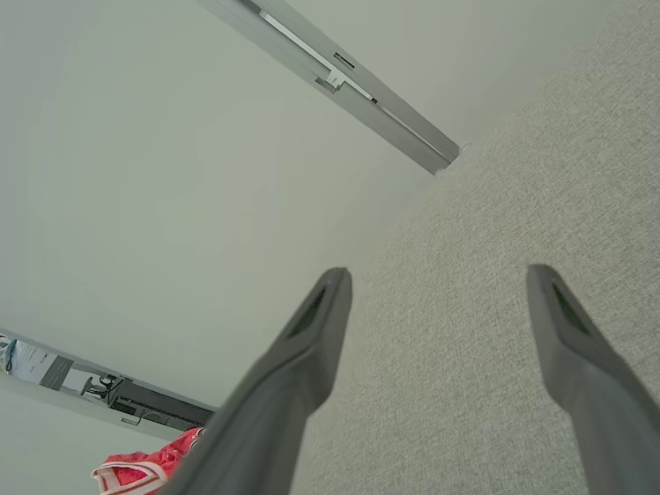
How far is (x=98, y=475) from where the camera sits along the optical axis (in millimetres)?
603

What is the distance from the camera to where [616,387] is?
0.064m

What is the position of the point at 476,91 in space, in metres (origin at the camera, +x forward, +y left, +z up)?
(0.692, -0.242, 0.262)

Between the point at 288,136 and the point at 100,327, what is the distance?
74.2cm

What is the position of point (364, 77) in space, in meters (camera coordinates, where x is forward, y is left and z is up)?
(0.713, -0.057, 0.277)

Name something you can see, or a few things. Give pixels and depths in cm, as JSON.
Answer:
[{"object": "garment", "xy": [133, 494], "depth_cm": 49.1}]

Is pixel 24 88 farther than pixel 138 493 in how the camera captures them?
Yes

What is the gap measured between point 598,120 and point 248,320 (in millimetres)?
983

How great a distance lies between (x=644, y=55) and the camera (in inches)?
9.45

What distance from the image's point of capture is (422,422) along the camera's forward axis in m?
0.258

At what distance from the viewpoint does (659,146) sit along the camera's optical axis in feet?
0.639

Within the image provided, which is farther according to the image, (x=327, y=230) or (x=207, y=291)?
(x=207, y=291)

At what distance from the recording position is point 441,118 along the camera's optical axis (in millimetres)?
730

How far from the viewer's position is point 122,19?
2.386ft

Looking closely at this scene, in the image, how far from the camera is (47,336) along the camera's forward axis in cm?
125.1

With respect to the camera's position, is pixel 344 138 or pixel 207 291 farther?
pixel 207 291

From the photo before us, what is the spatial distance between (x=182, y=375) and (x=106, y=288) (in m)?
0.336

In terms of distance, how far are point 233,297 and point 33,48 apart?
582 mm
